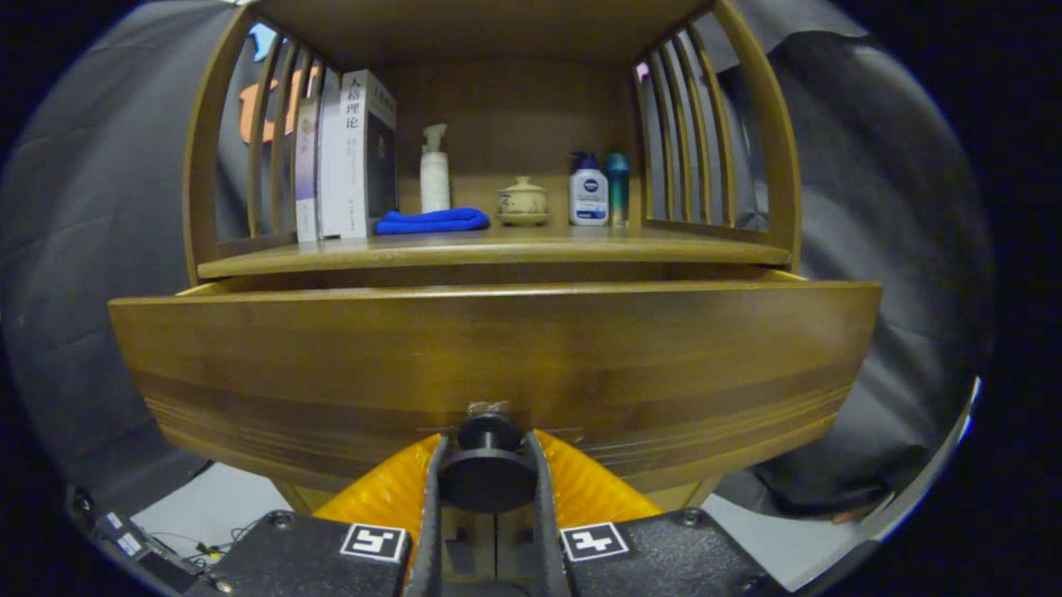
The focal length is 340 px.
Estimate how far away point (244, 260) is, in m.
0.24
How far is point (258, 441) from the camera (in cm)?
13.6
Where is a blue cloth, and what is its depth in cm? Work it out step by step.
Position in the image: (466, 218)
Edges: (376, 223), (487, 217)
Apparent span = √((487 - 376)² + (223 - 217)²) = 111 px
Real span ≈ 14.0 cm
Depth = focal length × real span / apparent span = 340 × 14.0 / 111 = 42.9 cm
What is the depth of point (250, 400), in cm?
13.0
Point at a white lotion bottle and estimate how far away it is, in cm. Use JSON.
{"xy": [433, 160], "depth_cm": 47.8}
